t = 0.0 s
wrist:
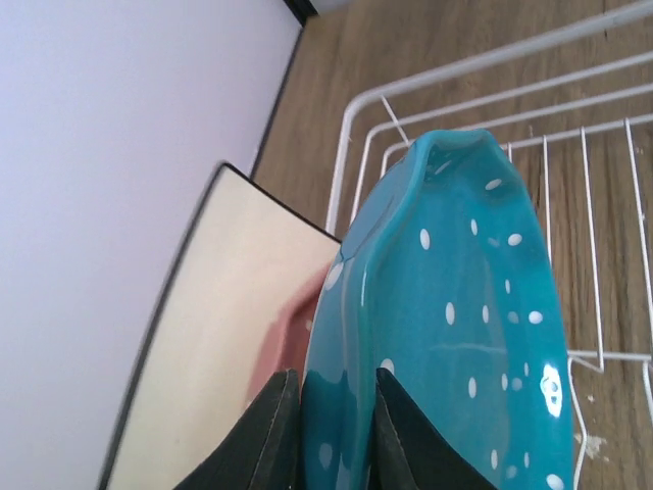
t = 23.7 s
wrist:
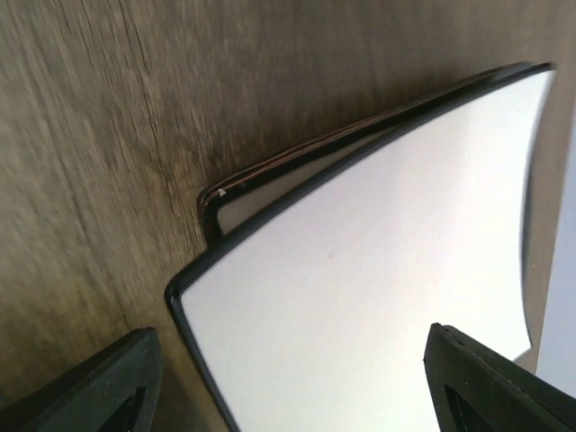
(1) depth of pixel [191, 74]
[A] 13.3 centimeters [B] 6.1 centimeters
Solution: A
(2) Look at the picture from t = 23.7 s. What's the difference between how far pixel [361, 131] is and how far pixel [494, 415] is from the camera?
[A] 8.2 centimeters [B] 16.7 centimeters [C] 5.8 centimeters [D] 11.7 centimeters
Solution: A
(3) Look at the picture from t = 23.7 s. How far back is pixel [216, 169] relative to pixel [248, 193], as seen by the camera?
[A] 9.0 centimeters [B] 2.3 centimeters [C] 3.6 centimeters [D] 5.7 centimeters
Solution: B
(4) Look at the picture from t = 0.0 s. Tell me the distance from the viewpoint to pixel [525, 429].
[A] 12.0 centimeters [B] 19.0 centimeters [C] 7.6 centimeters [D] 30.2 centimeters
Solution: B
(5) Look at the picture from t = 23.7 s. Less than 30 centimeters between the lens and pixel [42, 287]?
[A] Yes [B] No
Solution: A
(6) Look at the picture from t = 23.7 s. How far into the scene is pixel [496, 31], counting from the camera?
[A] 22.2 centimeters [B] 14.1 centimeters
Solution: A
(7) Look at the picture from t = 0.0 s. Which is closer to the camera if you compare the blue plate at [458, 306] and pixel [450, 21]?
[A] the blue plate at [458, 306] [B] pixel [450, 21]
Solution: A
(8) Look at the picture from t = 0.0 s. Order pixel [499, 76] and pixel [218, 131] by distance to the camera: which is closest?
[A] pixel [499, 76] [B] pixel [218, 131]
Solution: A
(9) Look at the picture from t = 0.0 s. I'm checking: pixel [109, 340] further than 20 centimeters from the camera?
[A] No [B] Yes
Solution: B
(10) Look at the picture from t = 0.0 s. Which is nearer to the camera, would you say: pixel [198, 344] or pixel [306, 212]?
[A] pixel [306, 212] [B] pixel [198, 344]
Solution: B
